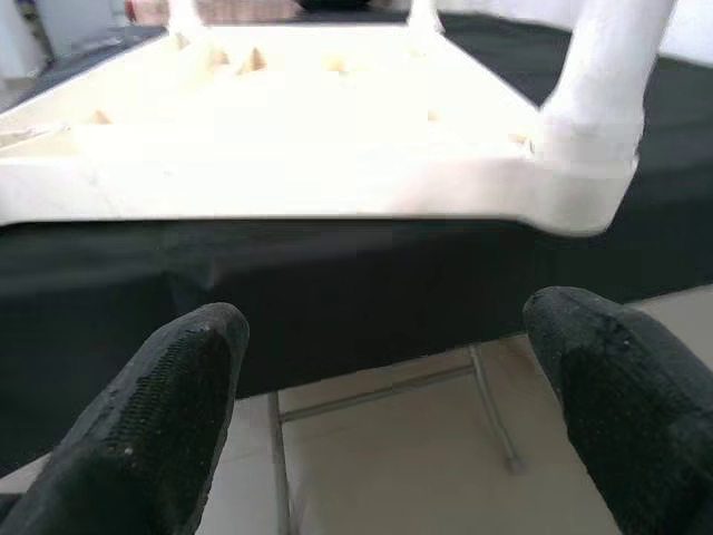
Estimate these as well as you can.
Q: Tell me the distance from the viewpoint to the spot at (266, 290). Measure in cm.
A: 24.4 cm
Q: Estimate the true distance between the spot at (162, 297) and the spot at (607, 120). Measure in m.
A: 0.257 m
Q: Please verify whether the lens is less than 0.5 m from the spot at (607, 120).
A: yep
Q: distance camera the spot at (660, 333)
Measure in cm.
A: 7.1 cm
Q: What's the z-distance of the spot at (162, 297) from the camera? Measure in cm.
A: 23.1 cm
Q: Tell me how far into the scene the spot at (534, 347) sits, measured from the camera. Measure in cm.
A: 9.7 cm
